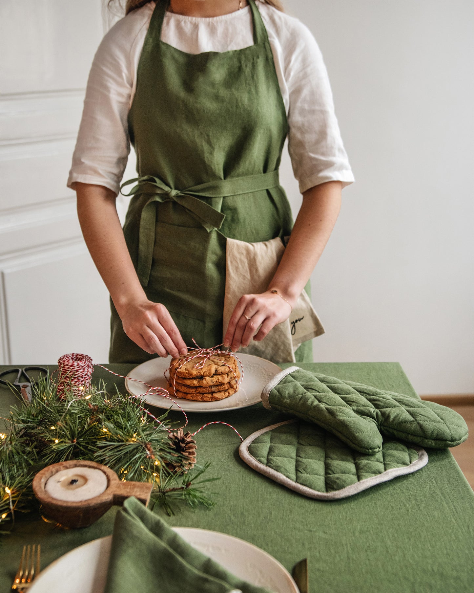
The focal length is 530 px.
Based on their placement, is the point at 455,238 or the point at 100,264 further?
the point at 455,238

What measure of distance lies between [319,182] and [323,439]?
613 mm

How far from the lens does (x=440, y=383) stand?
2643 mm

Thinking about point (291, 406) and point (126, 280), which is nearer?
point (291, 406)

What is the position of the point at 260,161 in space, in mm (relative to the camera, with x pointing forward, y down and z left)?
(1200, -304, -53)

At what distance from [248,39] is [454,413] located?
0.87m

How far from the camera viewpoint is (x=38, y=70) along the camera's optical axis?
204cm

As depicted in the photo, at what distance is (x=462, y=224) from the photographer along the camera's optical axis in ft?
8.02

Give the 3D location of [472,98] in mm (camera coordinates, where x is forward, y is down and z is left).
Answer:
(2311, -857, -1016)

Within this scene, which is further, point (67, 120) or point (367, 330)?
point (367, 330)

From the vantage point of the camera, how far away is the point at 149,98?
114cm

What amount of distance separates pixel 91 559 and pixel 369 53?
229 cm

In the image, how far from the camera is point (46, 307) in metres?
2.14

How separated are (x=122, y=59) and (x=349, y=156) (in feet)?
4.78

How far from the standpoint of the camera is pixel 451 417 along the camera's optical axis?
77 centimetres

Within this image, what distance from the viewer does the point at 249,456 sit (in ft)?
2.42

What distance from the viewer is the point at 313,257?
115 cm

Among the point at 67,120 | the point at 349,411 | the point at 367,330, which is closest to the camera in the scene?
the point at 349,411

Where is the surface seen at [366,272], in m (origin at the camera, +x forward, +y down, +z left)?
(2.52, -0.11, -0.61)

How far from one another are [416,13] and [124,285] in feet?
6.26

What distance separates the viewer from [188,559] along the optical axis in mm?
514

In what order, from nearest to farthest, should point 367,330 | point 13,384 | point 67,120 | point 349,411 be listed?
point 349,411
point 13,384
point 67,120
point 367,330

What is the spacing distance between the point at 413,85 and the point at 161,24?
4.92 feet
